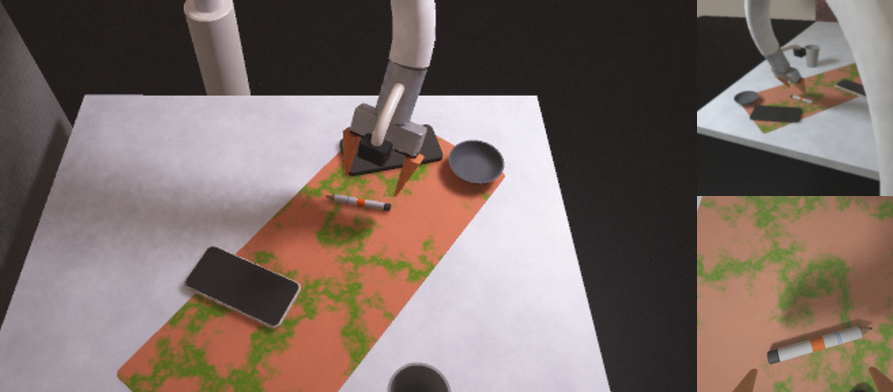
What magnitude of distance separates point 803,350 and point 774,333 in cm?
3.0

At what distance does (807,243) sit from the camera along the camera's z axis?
0.15 m

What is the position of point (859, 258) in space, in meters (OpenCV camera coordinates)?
(0.065, -0.036, 0.153)

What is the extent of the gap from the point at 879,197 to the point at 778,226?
0.382 feet

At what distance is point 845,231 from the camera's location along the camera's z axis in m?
0.16

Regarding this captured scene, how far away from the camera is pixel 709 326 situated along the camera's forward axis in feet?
0.45

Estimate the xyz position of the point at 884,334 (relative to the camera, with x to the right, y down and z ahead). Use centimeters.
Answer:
(8.4, 3.8, 14.1)

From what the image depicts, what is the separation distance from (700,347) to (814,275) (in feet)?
0.40

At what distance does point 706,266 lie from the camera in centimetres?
14.6

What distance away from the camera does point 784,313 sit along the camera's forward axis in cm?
14.1

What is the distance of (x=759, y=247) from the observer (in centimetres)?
15.1

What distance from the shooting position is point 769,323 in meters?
0.14

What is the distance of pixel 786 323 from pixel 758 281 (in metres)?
0.05

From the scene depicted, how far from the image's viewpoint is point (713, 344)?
5.29 inches

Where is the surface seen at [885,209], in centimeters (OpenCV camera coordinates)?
(9.8, -9.1, 16.3)

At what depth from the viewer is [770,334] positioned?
0.14 meters

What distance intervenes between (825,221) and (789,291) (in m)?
0.08
